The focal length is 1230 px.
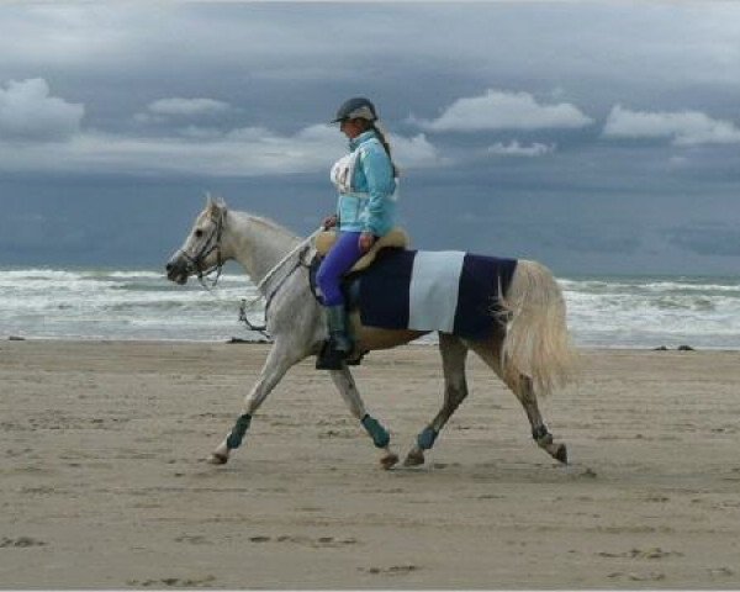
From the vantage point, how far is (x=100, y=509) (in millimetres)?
6855

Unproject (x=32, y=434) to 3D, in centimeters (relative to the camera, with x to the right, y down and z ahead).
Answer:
(-275, 113, 1004)

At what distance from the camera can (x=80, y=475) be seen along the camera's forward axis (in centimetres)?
799

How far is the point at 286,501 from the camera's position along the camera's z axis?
7.21 m

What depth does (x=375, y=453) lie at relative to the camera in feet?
30.4

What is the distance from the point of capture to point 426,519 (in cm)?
669

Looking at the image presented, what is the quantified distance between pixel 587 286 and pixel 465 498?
117 feet

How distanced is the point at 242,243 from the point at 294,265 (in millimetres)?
492

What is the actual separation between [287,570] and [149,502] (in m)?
1.81

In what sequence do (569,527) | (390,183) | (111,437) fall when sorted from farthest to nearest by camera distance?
(111,437) → (390,183) → (569,527)

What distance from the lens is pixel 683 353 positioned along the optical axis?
820 inches

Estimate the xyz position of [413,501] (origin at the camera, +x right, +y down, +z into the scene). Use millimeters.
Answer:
(257, 1205, 7227)

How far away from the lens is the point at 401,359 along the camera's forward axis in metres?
18.8

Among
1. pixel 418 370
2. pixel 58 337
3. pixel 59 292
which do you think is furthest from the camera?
pixel 59 292

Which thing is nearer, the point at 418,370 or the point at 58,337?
the point at 418,370

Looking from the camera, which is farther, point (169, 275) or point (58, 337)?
point (58, 337)

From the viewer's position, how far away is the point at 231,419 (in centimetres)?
1132

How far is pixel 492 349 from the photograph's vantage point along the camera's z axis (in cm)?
816

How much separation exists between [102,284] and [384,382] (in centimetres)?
2815

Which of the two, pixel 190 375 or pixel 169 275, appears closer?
pixel 169 275

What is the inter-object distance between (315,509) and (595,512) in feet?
5.16

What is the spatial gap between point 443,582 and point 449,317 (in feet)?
9.62

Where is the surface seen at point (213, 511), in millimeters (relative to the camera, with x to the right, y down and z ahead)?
(-870, 1200, 6867)
